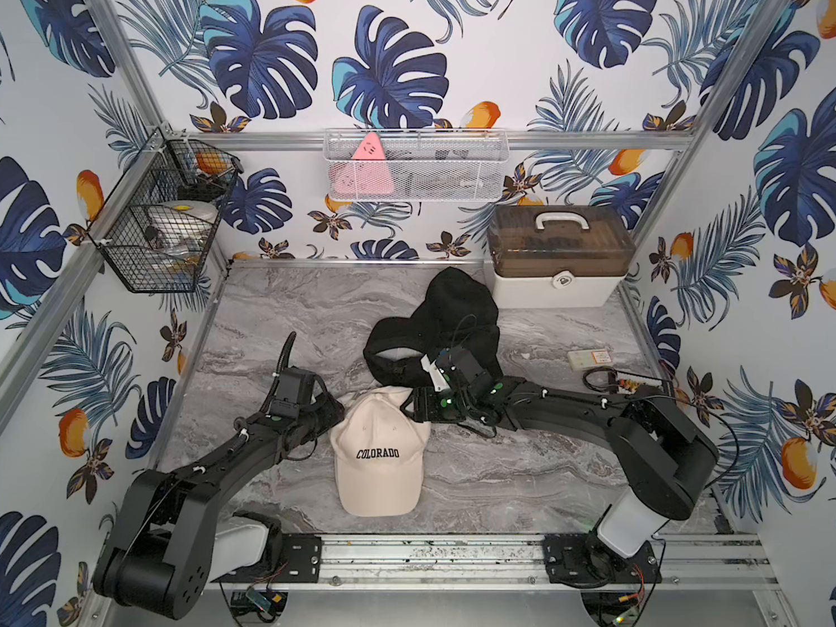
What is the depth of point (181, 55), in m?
0.824
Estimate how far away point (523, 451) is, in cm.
89.0
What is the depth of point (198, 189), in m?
0.923
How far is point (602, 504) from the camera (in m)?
0.825
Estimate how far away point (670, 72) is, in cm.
85.1
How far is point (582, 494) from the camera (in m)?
0.837
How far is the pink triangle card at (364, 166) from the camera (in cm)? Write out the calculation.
Opposite edges: (364, 138), (364, 194)
Physical size ≈ 11.6 cm
Size in pixels = 194 − 138 = 56 px
Focal length ≈ 420 px
Distance = focal length × physical size ÷ size in pixels = 420 × 11.6 ÷ 56 = 87.0 cm
